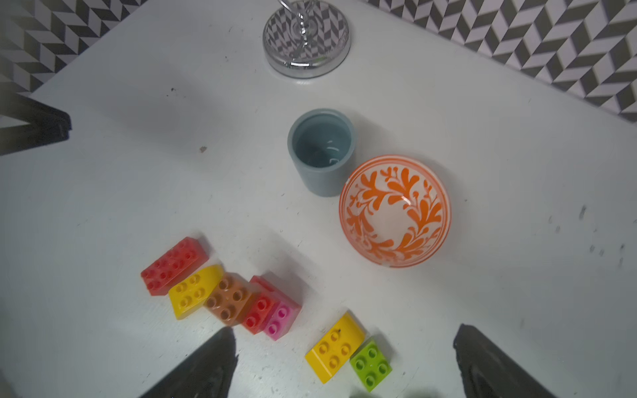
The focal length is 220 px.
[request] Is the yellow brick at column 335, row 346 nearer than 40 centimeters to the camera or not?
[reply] Yes.
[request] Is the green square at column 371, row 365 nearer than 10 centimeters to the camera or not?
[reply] No.
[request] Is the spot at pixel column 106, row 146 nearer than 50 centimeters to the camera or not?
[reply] Yes.
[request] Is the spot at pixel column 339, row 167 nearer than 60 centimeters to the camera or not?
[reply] Yes.
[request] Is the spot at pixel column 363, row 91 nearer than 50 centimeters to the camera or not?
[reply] Yes.
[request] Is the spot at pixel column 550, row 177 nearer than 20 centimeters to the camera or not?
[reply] No.
